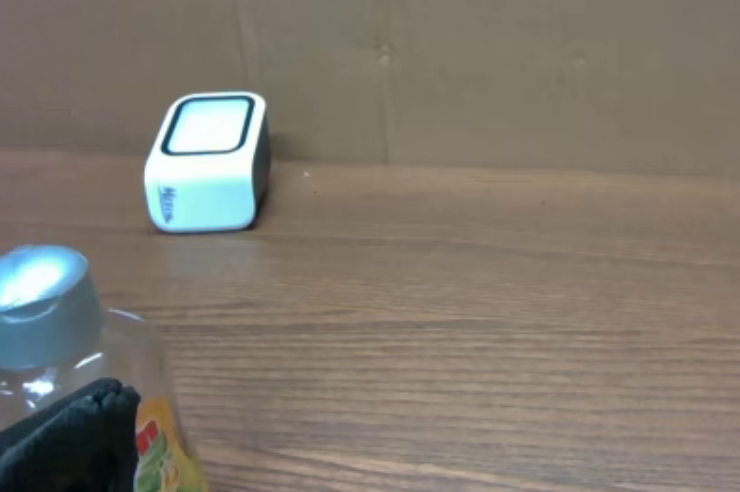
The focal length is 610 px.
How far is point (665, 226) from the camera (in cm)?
52.1
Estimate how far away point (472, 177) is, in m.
0.62
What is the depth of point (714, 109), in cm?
58.3
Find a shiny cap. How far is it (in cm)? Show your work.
Position in the image: (32, 305)
Endpoints: (16, 251), (50, 366)
Size in the image = sqrt((50 - 16)^2 + (366 - 251)^2) = 120 px
Physical size: about 3.6 cm
Distance = focal length * physical size / size in the image = 610 * 3.6 / 120 = 18.3 cm
